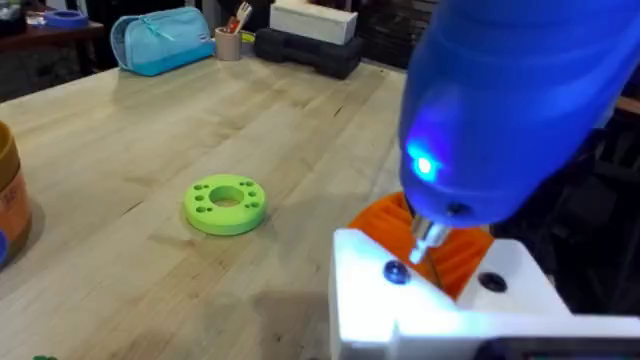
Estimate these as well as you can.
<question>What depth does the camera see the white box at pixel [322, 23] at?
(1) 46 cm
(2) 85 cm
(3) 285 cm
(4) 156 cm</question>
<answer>(2) 85 cm</answer>
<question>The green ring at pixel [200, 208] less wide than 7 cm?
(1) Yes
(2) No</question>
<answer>(2) No</answer>
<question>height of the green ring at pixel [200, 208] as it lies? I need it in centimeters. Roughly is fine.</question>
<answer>2 cm</answer>
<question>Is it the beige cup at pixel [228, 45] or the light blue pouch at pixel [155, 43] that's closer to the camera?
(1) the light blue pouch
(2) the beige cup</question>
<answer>(1) the light blue pouch</answer>
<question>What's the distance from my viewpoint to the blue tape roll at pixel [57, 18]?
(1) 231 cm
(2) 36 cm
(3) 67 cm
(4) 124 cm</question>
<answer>(4) 124 cm</answer>
